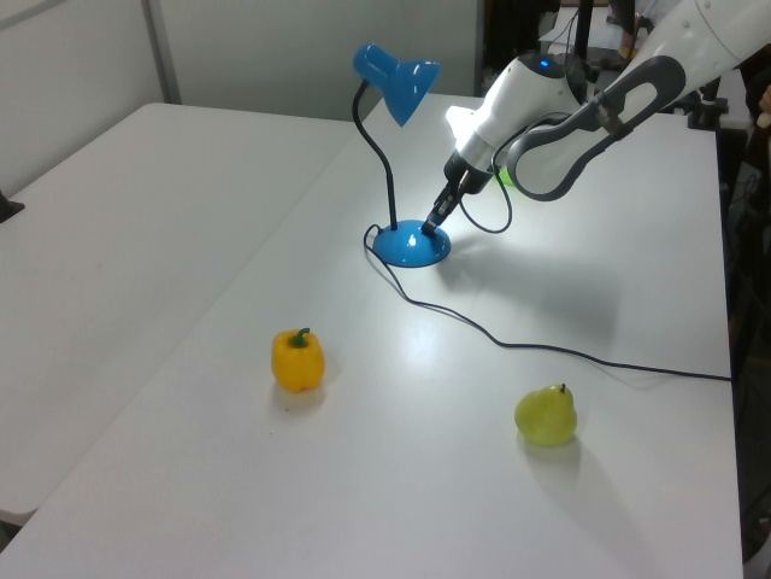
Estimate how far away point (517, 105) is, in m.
1.056
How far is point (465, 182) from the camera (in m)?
1.168
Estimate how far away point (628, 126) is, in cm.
94.7
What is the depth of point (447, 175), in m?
1.182
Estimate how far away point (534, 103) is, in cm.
105.1
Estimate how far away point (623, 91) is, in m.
0.930
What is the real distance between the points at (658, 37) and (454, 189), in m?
0.381
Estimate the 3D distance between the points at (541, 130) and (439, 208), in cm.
23.5
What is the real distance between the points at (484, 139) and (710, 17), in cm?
34.3
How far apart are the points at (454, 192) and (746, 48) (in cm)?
45.8
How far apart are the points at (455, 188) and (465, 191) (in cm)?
1.6
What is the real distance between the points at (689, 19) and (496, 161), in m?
0.332
